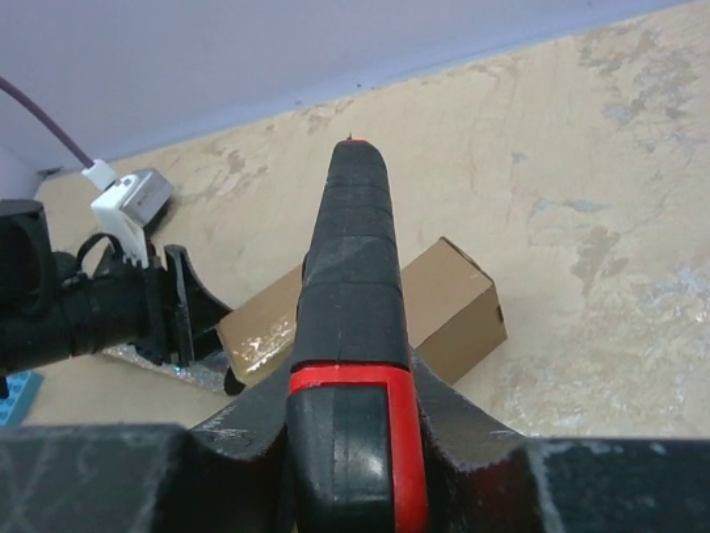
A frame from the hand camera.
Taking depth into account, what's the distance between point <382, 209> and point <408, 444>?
6.4cm.
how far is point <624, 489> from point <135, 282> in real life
41.7cm.
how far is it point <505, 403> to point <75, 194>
73.7cm.
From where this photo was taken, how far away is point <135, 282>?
40.3cm.
